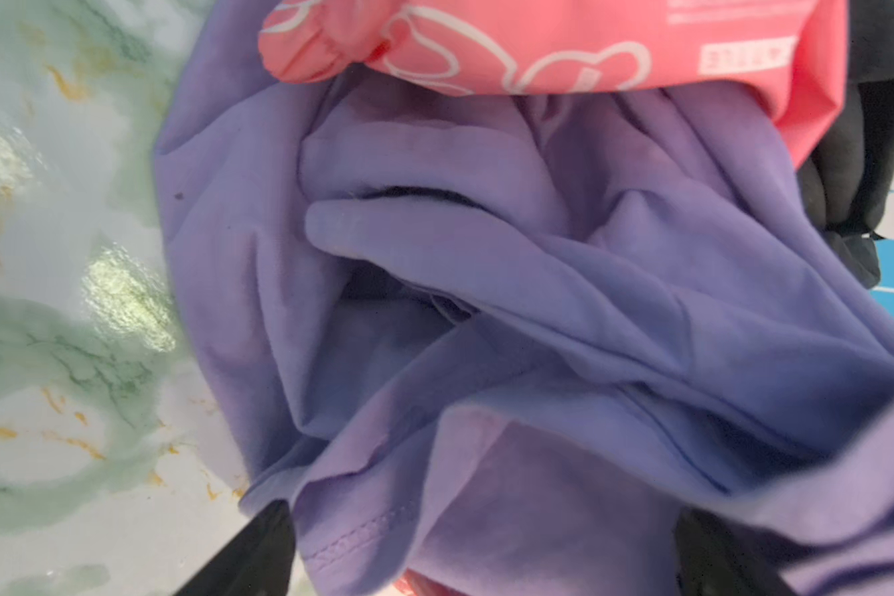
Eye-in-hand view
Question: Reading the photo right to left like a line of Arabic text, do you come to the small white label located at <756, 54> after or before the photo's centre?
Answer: Before

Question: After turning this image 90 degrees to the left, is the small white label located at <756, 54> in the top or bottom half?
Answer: Top

